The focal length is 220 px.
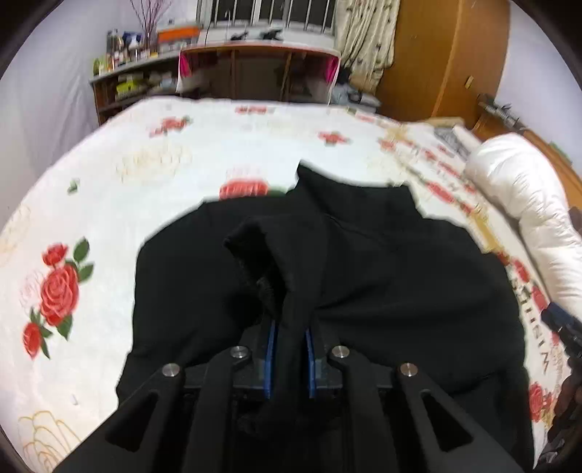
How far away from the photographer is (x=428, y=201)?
0.447 meters

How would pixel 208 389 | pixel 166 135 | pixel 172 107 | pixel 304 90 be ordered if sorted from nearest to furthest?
pixel 208 389 → pixel 166 135 → pixel 172 107 → pixel 304 90

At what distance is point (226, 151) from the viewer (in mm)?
454

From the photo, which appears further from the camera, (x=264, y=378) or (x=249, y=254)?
(x=249, y=254)

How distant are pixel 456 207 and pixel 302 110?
692 mm

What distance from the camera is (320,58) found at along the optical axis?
0.873m

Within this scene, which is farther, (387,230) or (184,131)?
(184,131)

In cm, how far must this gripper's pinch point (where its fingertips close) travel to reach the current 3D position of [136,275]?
14.8

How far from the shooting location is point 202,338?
0.486 feet

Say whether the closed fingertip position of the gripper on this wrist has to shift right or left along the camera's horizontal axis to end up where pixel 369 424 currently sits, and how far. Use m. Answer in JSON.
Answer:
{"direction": "right", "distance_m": 0.022}

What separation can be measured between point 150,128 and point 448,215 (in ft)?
2.837

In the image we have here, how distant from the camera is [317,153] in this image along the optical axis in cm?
50.4

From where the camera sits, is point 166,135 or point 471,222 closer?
point 471,222

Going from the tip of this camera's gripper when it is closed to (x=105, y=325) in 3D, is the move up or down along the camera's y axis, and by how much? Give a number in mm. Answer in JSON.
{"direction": "down", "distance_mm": 49}

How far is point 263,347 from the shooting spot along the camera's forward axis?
0.080 metres

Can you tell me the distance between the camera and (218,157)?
432 millimetres

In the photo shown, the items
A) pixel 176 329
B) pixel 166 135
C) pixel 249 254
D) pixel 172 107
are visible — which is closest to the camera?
pixel 249 254

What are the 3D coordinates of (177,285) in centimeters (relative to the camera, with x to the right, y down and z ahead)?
(-9.3, 3.0, 17.2)

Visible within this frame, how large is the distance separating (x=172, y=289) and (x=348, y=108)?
1.177 m

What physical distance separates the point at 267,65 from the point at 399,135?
1.165 meters

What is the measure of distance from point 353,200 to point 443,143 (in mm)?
1113

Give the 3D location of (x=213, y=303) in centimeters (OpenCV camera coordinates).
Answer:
(-5.9, 4.3, 16.7)

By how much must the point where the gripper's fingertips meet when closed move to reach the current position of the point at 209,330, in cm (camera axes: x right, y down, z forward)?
(-5.8, 2.6, 2.2)

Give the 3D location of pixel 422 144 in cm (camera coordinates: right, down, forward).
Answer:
(60.7, -47.7, 79.8)

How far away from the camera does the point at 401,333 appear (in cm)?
15.4

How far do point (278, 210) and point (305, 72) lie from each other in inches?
58.36

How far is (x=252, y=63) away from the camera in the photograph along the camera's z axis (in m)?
1.202
